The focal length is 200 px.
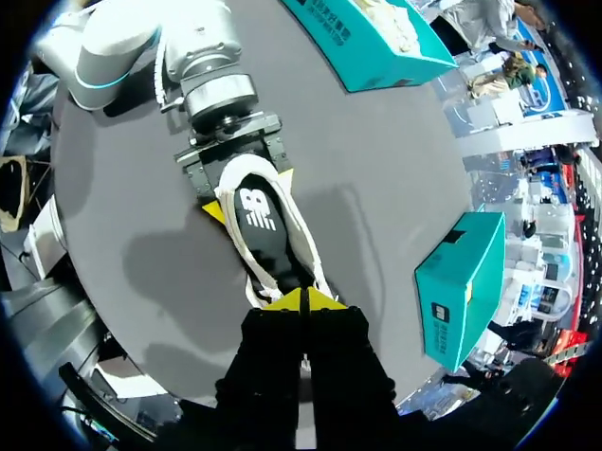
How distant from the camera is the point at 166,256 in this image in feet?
0.800

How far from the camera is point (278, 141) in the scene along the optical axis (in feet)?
0.753

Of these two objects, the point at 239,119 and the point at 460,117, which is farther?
the point at 460,117

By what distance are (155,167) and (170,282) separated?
0.172 meters

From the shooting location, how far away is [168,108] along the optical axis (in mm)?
168

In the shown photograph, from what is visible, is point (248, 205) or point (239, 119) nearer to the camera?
point (239, 119)

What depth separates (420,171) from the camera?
38.3cm

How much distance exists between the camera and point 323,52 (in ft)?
0.964

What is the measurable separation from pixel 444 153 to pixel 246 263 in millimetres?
544

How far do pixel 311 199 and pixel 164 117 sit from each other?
0.893 feet

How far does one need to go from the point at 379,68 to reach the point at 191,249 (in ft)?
1.310

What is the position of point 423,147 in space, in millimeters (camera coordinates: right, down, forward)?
(289, -182, 385)

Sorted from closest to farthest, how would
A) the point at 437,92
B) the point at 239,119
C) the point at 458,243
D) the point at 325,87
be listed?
the point at 239,119 → the point at 325,87 → the point at 458,243 → the point at 437,92

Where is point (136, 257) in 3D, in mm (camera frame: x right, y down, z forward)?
(-250, 52, 227)

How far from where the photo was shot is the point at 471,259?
30.3cm

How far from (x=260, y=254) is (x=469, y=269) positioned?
0.388 m

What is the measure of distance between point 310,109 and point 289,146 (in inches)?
3.15

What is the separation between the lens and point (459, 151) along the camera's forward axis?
0.445 meters

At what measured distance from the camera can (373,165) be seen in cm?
34.0

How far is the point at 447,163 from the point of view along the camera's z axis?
0.422 meters

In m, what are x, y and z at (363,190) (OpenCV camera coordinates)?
(0.109, -0.060, 0.336)

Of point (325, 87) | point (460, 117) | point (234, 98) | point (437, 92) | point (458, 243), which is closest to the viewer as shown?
point (234, 98)

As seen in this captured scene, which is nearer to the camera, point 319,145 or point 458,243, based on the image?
point 319,145
